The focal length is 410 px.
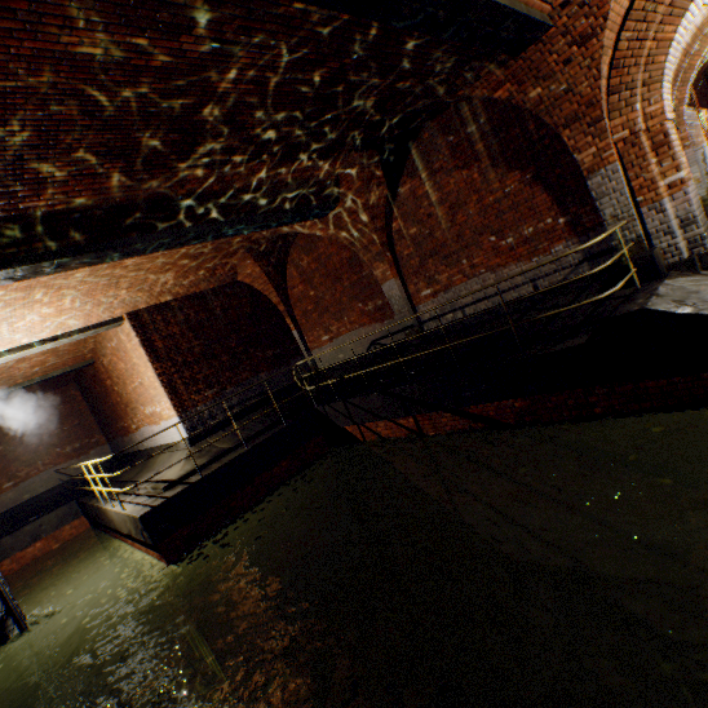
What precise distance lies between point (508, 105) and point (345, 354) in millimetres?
7612

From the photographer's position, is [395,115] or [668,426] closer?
[668,426]

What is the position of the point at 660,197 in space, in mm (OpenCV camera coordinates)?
(4838, -2463, 6947)

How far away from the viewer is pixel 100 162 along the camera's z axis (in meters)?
5.00

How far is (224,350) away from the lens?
489 inches

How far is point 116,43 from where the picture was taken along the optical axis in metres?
3.53

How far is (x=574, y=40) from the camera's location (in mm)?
6420

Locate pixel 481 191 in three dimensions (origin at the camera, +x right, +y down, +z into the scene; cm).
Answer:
(257, -329, 879)

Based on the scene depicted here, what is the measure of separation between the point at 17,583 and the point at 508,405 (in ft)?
56.6

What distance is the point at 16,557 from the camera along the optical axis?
1365 centimetres

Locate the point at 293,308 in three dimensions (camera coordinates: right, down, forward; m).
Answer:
(-2.08, -1.52, 14.06)

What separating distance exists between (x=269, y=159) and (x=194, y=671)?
11.7m

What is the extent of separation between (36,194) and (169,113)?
1.89 meters

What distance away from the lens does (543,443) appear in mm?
7334

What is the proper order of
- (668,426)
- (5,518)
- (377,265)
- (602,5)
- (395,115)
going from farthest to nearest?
(5,518) → (377,265) → (395,115) → (602,5) → (668,426)

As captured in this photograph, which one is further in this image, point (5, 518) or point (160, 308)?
point (5, 518)

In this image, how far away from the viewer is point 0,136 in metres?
3.96

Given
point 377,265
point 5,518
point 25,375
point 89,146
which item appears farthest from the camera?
point 5,518

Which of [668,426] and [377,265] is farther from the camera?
[377,265]

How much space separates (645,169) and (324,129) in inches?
203

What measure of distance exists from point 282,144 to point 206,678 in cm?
1150

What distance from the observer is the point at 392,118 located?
25.8 feet

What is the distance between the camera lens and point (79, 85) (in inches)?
152
